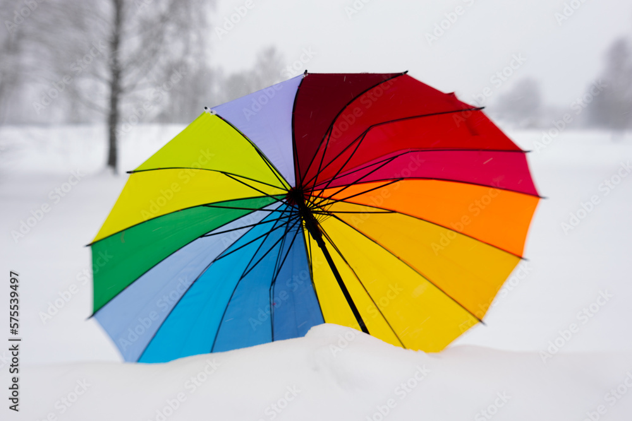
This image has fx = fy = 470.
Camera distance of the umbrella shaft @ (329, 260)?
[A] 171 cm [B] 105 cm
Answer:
B
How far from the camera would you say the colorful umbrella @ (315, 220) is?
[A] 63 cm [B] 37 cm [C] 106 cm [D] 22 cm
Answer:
C
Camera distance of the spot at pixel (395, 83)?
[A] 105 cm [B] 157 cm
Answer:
A
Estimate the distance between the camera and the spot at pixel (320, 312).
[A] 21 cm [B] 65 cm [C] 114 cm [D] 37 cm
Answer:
C
